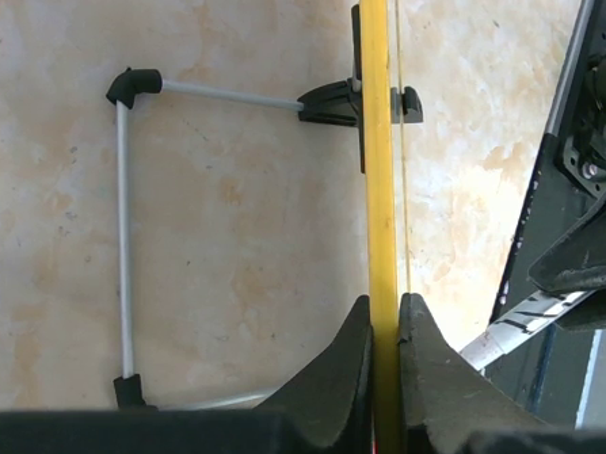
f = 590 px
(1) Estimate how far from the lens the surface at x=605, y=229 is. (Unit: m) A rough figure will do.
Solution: 0.16 metres.
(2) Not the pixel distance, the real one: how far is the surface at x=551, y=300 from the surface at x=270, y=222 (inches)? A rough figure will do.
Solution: 7 inches.
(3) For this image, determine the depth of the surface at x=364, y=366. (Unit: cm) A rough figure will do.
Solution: 10 centimetres.
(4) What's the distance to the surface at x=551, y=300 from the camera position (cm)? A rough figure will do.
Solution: 17 centimetres.
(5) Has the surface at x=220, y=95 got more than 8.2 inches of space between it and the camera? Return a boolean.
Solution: True
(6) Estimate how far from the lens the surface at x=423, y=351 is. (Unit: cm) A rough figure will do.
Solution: 10 centimetres.
